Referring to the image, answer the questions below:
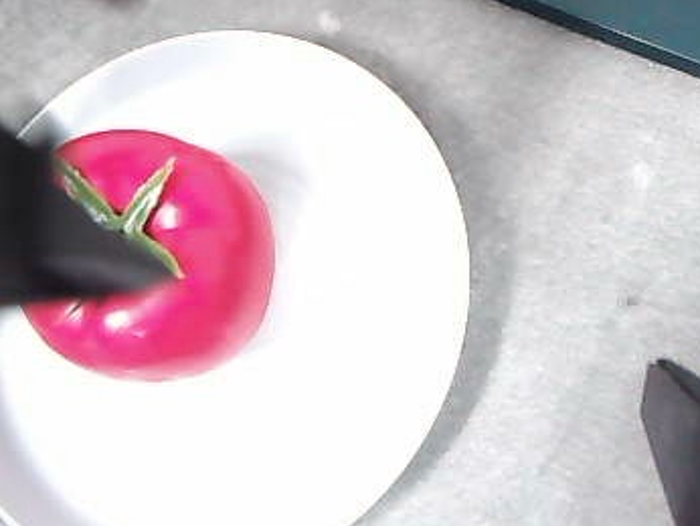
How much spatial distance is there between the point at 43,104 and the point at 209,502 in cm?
17.1

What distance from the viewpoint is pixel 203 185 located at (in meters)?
0.263

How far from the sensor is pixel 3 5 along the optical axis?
0.376 meters

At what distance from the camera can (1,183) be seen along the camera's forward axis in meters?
0.170

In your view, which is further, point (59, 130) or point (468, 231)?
point (59, 130)

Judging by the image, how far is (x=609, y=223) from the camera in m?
0.293

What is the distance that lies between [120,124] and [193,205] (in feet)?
0.308

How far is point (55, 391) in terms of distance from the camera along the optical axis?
317 millimetres

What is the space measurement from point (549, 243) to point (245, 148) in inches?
4.36

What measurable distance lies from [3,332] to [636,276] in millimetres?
216

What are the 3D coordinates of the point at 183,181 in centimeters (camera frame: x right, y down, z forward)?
(-4.8, -2.4, 26.1)

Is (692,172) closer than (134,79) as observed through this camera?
Yes

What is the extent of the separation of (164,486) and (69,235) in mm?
136

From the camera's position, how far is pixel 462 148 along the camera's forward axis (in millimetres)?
311

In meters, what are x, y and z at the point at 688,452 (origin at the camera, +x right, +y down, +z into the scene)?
(0.040, 0.022, 0.114)

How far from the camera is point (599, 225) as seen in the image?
0.963ft

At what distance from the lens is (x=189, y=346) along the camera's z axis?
26.1 cm

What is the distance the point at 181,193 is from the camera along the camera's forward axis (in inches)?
10.20

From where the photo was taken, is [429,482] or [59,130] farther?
[59,130]

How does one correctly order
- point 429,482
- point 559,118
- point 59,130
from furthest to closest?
point 59,130 → point 559,118 → point 429,482

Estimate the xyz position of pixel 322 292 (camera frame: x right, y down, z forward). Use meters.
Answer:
(-0.009, 0.010, 0.304)

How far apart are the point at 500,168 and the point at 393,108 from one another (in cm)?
4.1

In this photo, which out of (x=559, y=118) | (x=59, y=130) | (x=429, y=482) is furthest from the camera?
(x=59, y=130)
